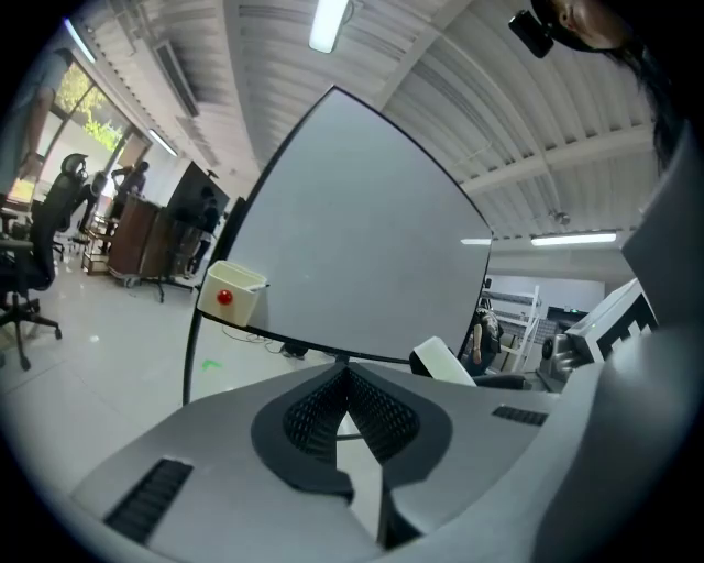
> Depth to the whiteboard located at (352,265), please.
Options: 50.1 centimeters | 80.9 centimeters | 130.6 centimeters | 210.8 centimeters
50.1 centimeters
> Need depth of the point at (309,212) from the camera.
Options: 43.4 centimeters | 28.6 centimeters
43.4 centimeters
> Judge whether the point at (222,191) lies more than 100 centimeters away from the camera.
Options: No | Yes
Yes
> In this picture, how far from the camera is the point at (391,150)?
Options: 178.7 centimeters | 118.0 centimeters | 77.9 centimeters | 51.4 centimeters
51.4 centimeters
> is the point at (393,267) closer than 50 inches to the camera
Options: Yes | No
Yes
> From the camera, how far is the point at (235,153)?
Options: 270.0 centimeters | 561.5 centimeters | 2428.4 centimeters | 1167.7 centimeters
270.0 centimeters
